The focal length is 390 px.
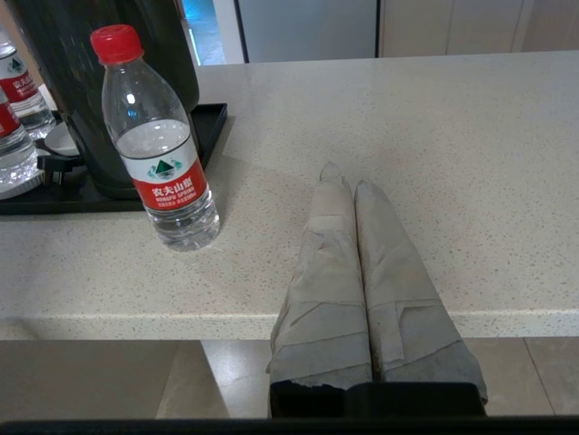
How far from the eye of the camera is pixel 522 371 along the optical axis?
109.8cm

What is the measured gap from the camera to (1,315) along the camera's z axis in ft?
1.21

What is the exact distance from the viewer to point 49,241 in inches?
17.15

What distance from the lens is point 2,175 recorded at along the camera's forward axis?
48.9cm

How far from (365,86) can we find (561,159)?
320 millimetres

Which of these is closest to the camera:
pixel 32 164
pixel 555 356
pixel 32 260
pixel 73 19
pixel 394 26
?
pixel 73 19

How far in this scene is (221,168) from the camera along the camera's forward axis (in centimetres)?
49.9

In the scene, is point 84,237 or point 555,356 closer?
point 84,237

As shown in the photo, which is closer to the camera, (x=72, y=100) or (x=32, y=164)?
(x=72, y=100)

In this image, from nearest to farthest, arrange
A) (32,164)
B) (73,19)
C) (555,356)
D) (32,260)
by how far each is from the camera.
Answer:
(73,19) < (32,260) < (32,164) < (555,356)

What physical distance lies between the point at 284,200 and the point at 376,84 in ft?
1.08

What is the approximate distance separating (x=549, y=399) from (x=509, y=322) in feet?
3.32

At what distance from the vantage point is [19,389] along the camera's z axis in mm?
633

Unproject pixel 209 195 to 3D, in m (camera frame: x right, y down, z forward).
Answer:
(-0.077, -0.022, 0.385)

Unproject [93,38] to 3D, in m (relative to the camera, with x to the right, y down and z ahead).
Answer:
(-0.134, -0.123, 0.275)

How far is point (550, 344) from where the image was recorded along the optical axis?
1.14m

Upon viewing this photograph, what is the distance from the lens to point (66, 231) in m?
0.45

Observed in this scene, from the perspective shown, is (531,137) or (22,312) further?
(531,137)

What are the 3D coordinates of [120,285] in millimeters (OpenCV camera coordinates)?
(-159, 64, 378)

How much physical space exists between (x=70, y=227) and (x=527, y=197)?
50.5 cm

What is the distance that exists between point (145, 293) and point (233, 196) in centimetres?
14.6

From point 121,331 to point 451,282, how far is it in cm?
29.9

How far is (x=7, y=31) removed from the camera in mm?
541
